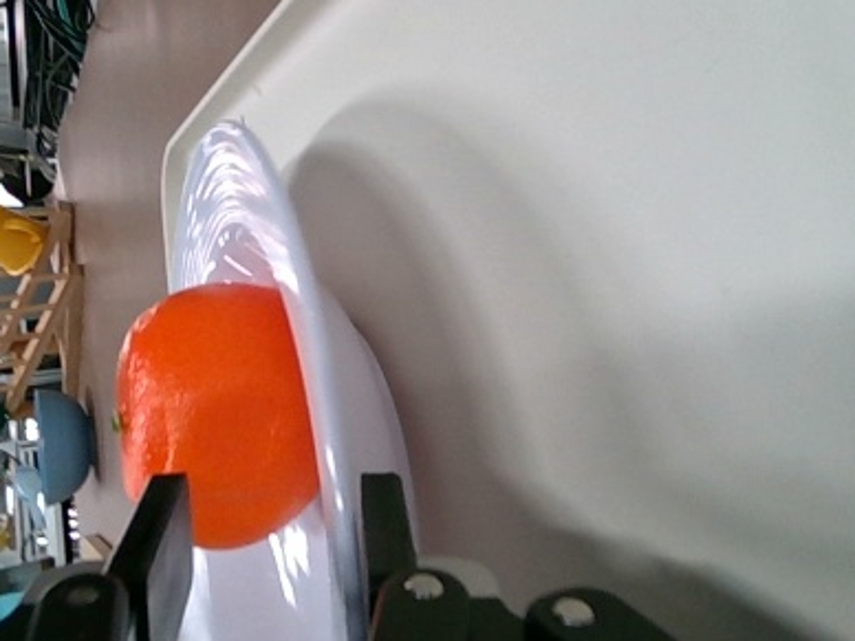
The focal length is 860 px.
Q: After a 15 centimetres push forward along its pointing axis, is the end effector still shy of the plate at x=276, y=609? Format: JSON
A: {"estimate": false}
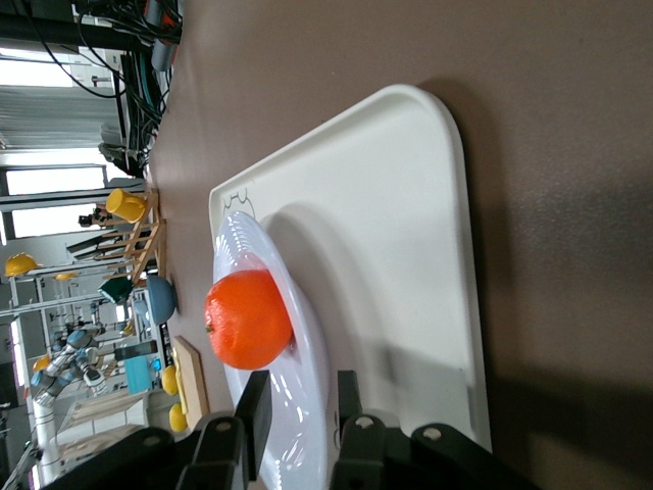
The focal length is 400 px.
Q: After a 8 centimetres push forward along its pointing axis, is the end effector still shy of the plate at x=293, y=463? Format: JSON
A: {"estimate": true}
